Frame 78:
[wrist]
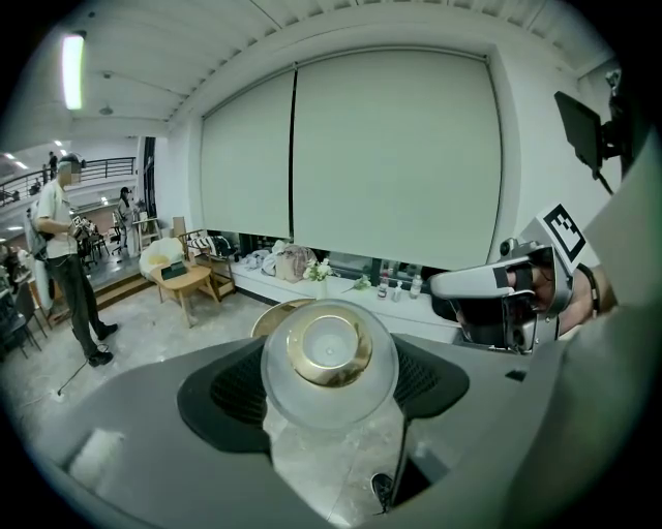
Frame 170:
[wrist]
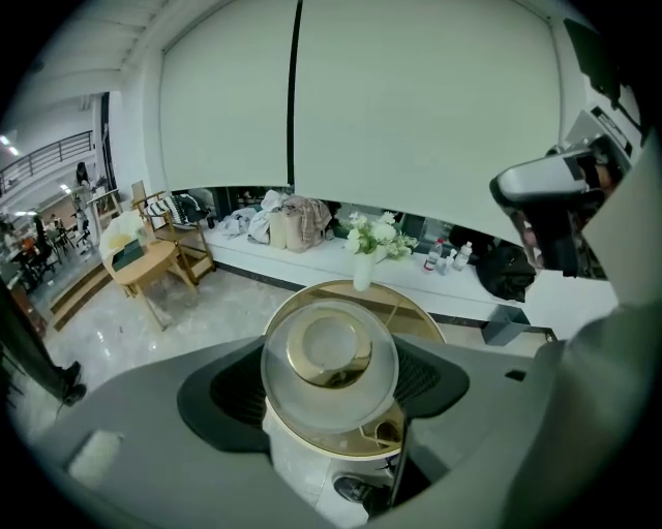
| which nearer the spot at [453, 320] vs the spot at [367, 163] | the spot at [367, 163] |
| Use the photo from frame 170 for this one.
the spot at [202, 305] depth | 1.04 m |
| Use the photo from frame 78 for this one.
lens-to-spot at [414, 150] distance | 0.95 m |
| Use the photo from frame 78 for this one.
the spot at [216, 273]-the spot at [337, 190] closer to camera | the spot at [337, 190] |
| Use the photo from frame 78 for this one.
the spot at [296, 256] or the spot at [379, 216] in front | the spot at [379, 216] |
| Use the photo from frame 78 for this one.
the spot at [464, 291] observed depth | 0.12 m |
